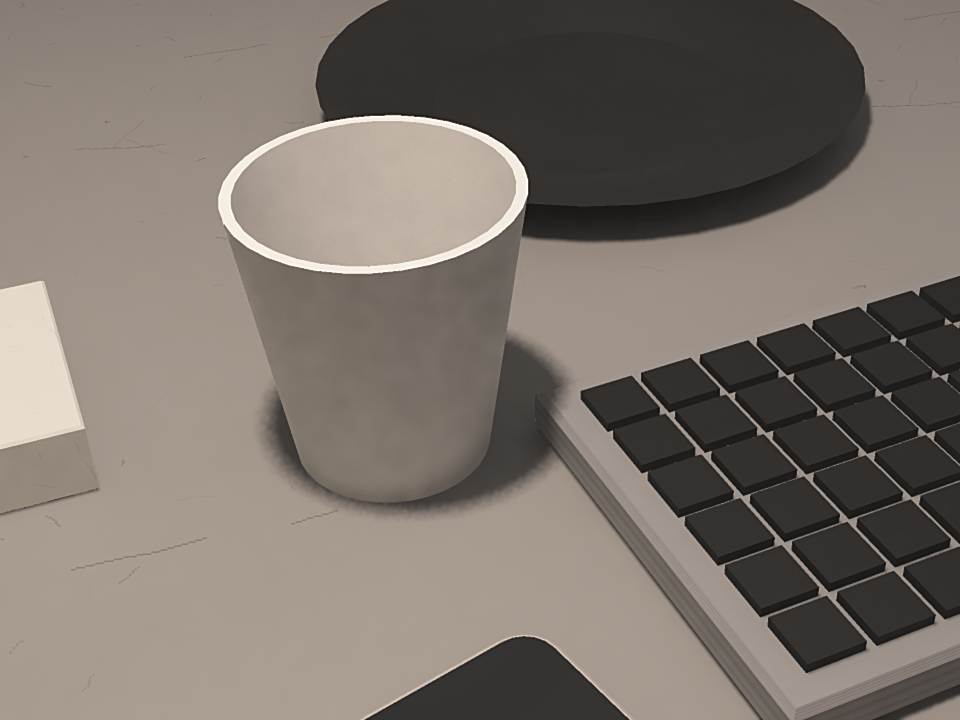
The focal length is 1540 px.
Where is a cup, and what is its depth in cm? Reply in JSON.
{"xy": [381, 333], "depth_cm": 37.2}
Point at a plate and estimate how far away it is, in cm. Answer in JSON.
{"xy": [608, 87], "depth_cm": 60.1}
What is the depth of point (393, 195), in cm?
42.9
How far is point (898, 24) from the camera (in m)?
0.649
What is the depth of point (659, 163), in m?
0.552
